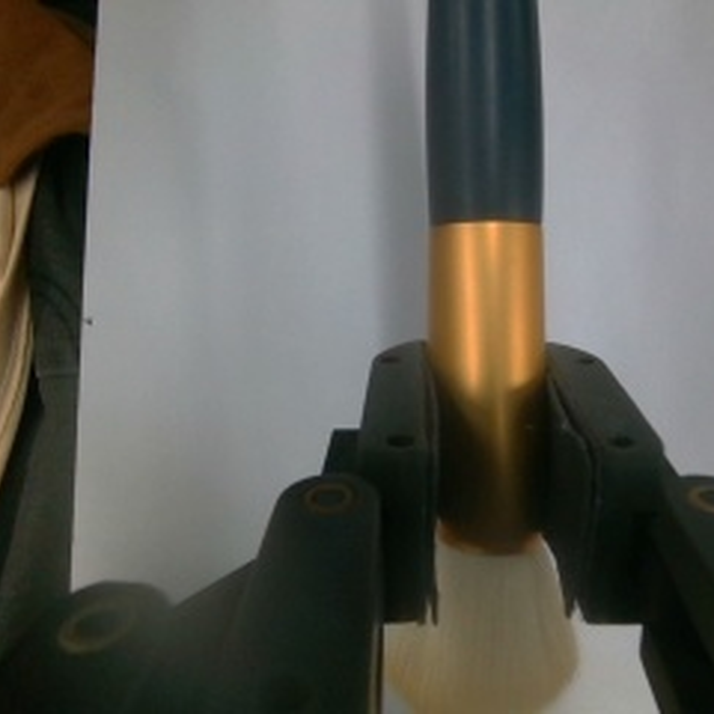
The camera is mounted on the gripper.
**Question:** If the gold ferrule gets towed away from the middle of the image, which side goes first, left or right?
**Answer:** right

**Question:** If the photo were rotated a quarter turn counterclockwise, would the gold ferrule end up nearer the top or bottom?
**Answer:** top

